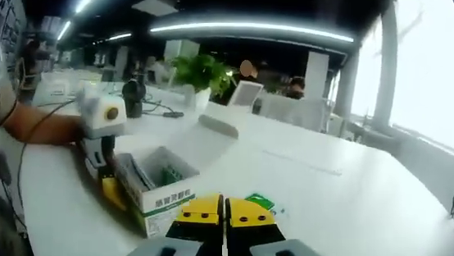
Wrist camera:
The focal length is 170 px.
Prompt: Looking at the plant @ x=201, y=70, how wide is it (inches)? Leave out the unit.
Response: 7.9

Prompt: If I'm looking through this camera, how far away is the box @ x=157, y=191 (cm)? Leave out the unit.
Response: 14.3

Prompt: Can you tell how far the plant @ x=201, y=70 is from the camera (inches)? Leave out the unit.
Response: 34.0

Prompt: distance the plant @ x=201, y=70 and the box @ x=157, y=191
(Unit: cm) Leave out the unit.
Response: 78.3

